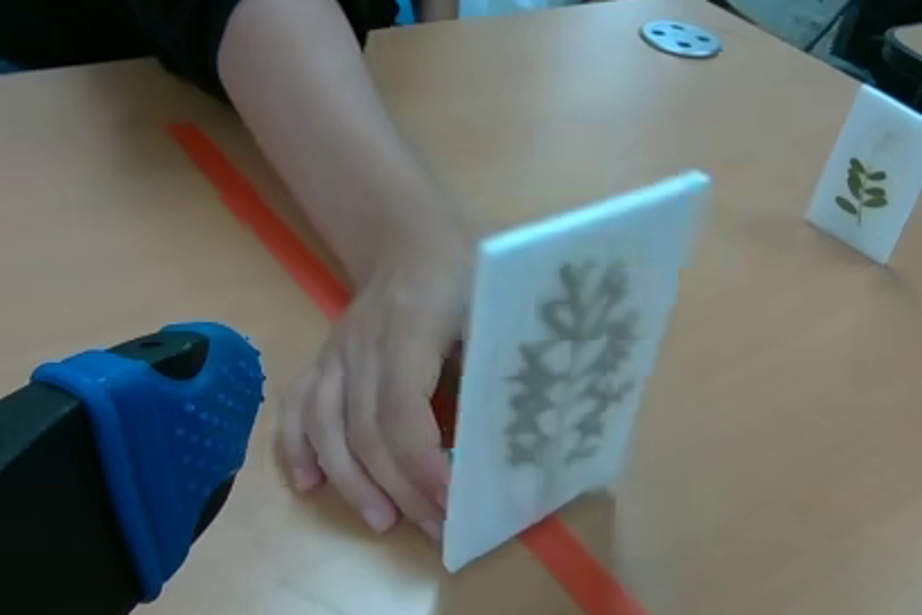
What is the maximum extent of the card at x=887, y=147, in inches? Answer: 3.8 inches.
Could you tell me whether the card at x=887, y=147 would fit into a gap 1 inch wide? Answer: No.
Give me the range from the camera to the card at x=887, y=147. (in inches) Answer: 21.5 inches.
